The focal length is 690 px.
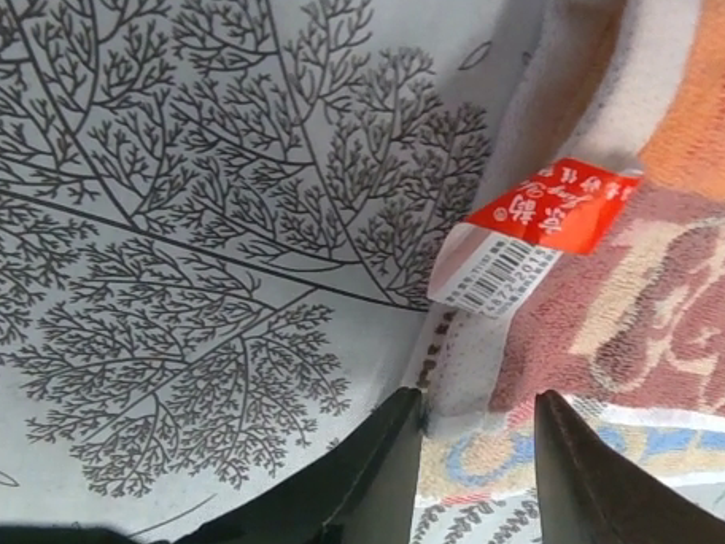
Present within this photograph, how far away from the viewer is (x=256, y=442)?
15.4cm

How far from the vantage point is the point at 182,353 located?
0.14 meters

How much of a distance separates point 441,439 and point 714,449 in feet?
0.39

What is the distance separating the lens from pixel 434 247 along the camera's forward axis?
14.5 centimetres

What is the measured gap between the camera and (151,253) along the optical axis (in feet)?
0.41

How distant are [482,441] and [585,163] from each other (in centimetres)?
8.3

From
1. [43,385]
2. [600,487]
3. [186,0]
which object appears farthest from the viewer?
[43,385]

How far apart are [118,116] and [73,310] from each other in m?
0.04

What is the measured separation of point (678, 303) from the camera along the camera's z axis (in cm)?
16.6

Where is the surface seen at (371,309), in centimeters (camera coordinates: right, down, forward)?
(0.2, 0.8, 14.7)

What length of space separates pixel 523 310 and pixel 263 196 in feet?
0.21

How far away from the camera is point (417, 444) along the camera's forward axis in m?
0.14

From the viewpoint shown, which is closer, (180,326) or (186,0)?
(186,0)

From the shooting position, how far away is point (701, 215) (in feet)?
0.49

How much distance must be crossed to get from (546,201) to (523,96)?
1.11 inches

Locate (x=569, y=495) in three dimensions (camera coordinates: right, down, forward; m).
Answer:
(0.026, 0.028, 0.082)

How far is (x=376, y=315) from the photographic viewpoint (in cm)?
14.8

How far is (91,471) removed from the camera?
0.468 ft

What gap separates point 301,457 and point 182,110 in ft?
0.27

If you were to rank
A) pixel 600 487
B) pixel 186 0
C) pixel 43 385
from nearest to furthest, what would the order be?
pixel 600 487 < pixel 186 0 < pixel 43 385

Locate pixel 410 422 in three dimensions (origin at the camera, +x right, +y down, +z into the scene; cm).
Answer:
(0.9, 2.8, 12.5)
